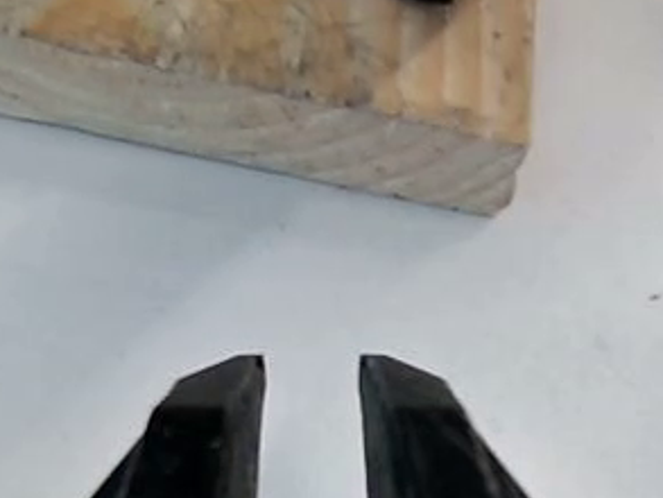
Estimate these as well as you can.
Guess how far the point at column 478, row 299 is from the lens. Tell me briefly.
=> Maybe 5.6 inches.
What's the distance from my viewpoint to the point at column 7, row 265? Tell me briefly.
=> Close to 5.2 inches.
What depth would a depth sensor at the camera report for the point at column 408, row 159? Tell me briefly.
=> 5.6 inches, roughly.
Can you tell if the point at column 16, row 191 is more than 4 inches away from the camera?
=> yep
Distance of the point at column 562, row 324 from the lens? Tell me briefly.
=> Looks like 5.6 inches.
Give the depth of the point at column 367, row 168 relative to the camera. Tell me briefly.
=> Somewhere near 5.7 inches.
